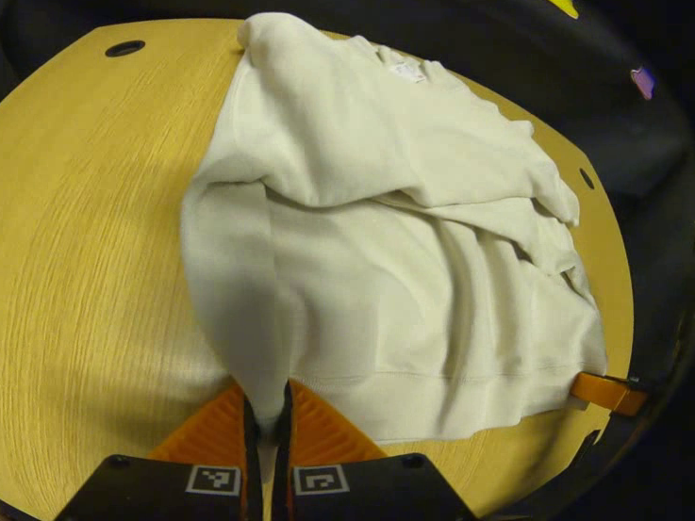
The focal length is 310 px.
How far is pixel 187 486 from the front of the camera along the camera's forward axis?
2.02 inches

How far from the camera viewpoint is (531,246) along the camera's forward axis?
0.245m

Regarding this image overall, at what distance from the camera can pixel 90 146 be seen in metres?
0.168

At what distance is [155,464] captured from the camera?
57mm
